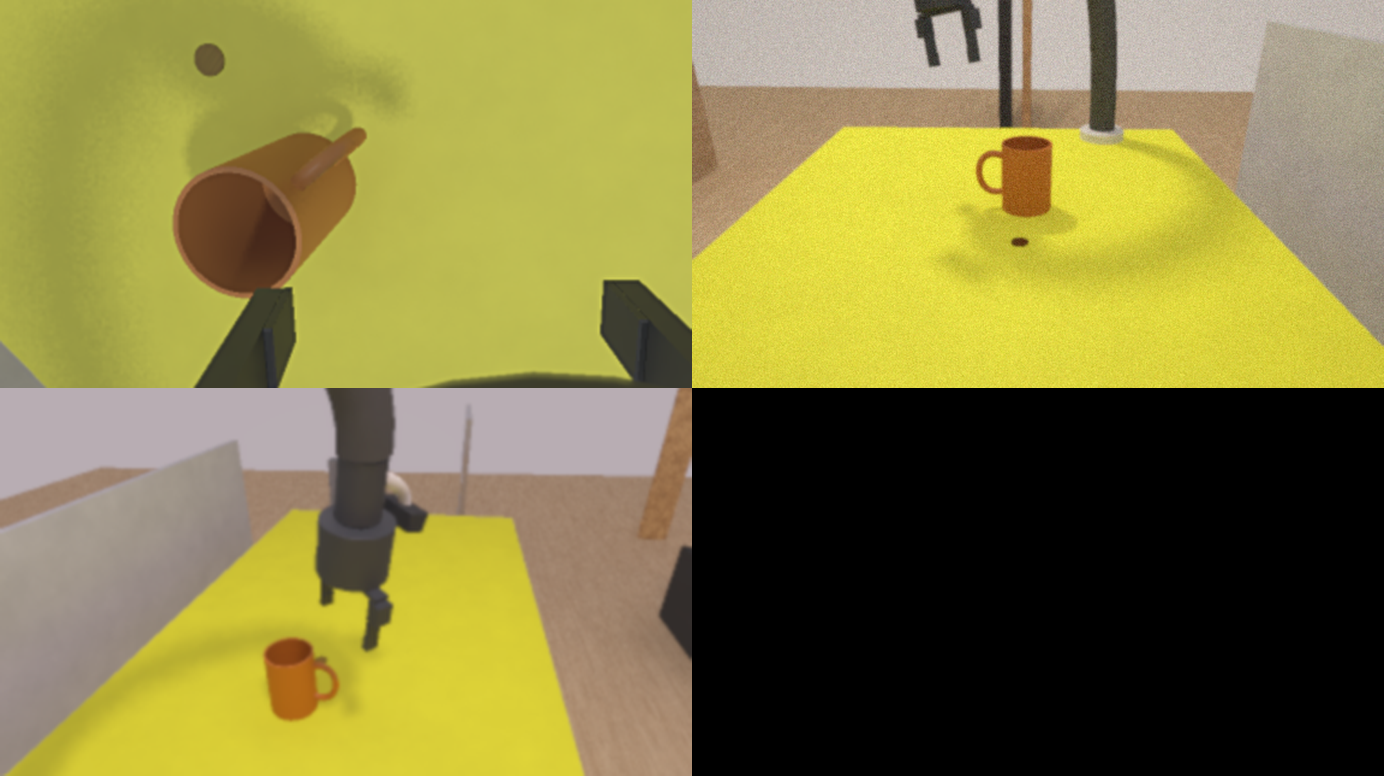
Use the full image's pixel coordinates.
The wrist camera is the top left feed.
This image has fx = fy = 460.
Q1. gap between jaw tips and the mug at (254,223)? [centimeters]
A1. 21.8 cm

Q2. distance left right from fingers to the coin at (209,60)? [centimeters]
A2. 14.6 cm to the left

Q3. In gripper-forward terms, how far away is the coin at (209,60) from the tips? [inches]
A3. 8.6 in

